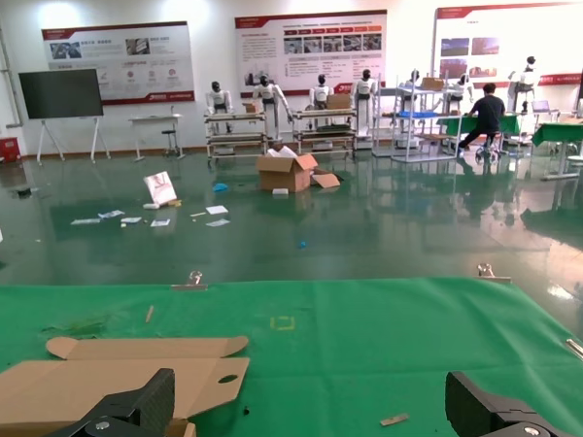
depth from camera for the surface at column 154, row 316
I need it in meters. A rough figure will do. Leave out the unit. 0.7
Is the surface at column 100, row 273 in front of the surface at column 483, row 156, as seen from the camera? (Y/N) Y.
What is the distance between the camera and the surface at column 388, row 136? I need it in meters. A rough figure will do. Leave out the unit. 7.0
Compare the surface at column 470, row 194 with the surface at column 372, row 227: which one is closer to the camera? surface at column 372, row 227
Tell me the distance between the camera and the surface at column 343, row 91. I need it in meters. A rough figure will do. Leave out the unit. 7.1
